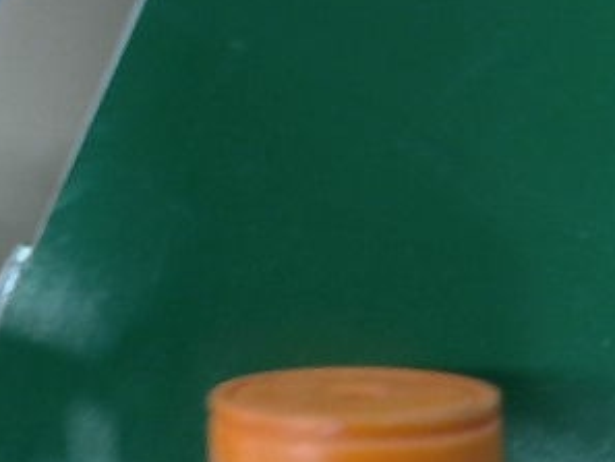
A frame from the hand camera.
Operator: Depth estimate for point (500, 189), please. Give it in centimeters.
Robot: roughly 17.5 cm
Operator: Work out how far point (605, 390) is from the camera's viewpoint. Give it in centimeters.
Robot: roughly 17.6 cm
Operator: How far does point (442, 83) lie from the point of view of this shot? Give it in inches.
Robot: roughly 6.8 in
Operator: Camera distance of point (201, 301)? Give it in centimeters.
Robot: roughly 17.1 cm
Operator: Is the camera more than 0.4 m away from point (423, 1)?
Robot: no
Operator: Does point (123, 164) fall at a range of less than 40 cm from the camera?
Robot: yes
